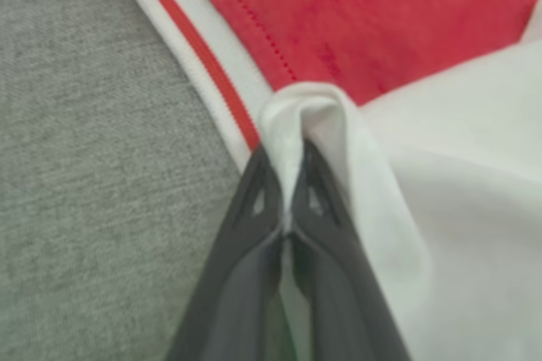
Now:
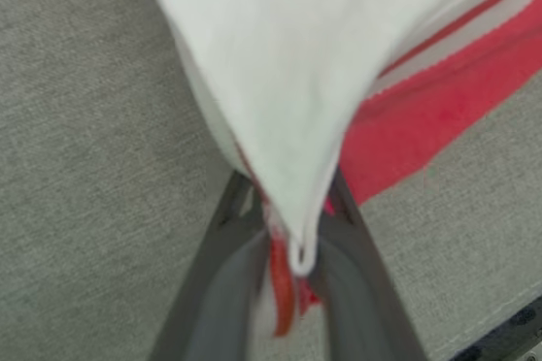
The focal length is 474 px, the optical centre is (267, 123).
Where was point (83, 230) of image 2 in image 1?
out of view
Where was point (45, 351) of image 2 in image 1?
out of view
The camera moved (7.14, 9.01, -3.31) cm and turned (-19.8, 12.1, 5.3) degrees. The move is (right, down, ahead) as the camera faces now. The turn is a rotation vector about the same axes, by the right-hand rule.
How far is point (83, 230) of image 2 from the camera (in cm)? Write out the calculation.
Same point in image 1: out of view, so can't triangulate
Depth ≈ 12.8 cm
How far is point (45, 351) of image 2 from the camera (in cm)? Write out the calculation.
Same point in image 1: out of view, so can't triangulate
Depth ≈ 12.6 cm
